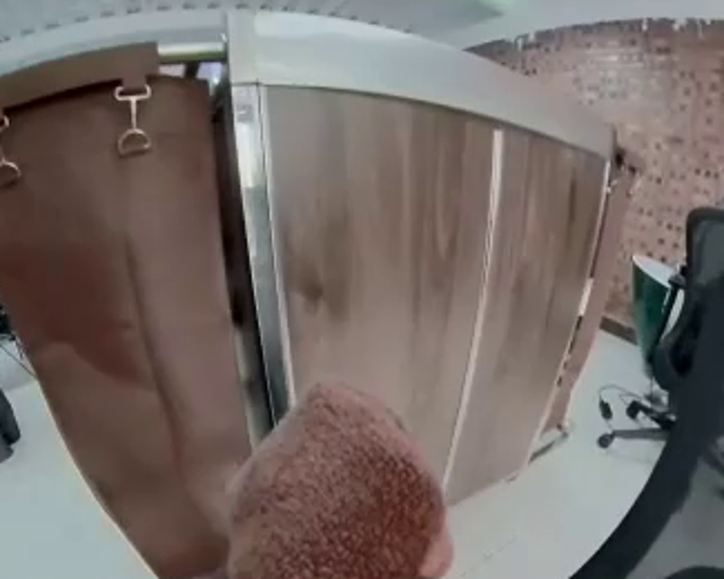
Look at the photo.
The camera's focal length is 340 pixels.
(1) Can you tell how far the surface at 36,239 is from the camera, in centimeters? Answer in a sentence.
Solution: Measured from the camera, the surface at 36,239 is 24.7 cm away.
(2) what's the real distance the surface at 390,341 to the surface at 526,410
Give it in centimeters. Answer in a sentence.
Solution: The distance from the surface at 390,341 to the surface at 526,410 is 51.2 cm.
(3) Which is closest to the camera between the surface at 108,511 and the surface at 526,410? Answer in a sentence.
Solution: In the depth comparison of the surface at 108,511 and the surface at 526,410, the closer one is the surface at 108,511.
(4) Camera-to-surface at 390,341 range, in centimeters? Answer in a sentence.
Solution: From the viewpoint of this photo, the surface at 390,341 is 48.1 cm away.
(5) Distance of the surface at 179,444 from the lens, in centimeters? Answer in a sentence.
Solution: From the look of it, the surface at 179,444 is 38.1 cm from the camera.
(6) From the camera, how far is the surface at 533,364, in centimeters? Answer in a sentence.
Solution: The estimated depth of the surface at 533,364 from the camera is 71.2 cm.
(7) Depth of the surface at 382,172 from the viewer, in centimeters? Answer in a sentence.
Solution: In camera coordinates, the surface at 382,172 has a depth of 41.2 cm.
